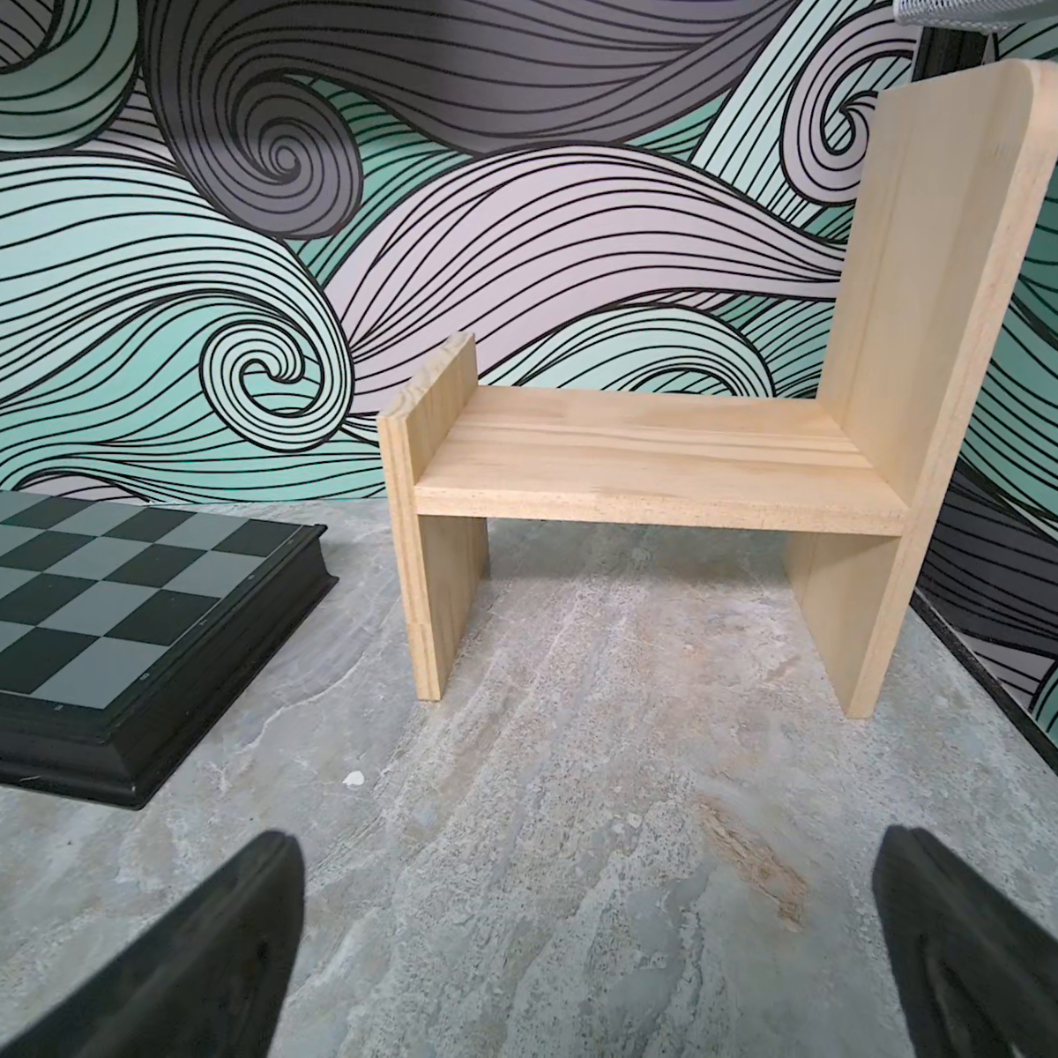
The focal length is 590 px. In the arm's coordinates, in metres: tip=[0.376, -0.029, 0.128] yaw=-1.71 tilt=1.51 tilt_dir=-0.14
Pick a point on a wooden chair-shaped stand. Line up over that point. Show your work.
Wooden chair-shaped stand: pixel (653, 458)
Going straight down, the gripper lands: below the image
Gap right in the image ≈ 0.032 m
Gap up in the image ≈ 0.201 m
Image right, in the arm's axes = (cos(yaw), sin(yaw)) = (cos(-1.71), sin(-1.71)) = (-0.139, -0.990)
Image up, in the arm's axes = (-sin(yaw), cos(yaw)) = (0.990, -0.139)
Move = gap right * image right + gap up * image up = 0.032 * (-0.139, -0.990) + 0.201 * (0.990, -0.139) = (0.195, -0.060) m
Target = tip + move = (0.376, -0.029) + (0.195, -0.060) = (0.571, -0.089) m
Distance to move = sqrt(0.195^2 + (-0.060)^2) = 0.204 m
Lined up already (within 0.02 m)? 0.204 >= 0.02, so no
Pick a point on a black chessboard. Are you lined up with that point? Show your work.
Black chessboard: pixel (24, 622)
Going straight down, the gripper lands: below the image
Gap right in the image ≈ -0.270 m
Gap up in the image ≈ 0.164 m
Image right, in the arm's axes = (cos(yaw), sin(yaw)) = (cos(-1.71), sin(-1.71)) = (-0.139, -0.990)
Image up, in the arm's axes = (-sin(yaw), cos(yaw)) = (0.990, -0.139)
Move = gap right * image right + gap up * image up = -0.270 * (-0.139, -0.990) + 0.164 * (0.990, -0.139) = (0.200, 0.245) m
Target = tip + move = (0.376, -0.029) + (0.200, 0.245) = (0.576, 0.216) m
Distance to move = sqrt(0.200^2 + 0.245^2) = 0.316 m
Lined up (within 0.02 m)? 0.316 >= 0.02, so no
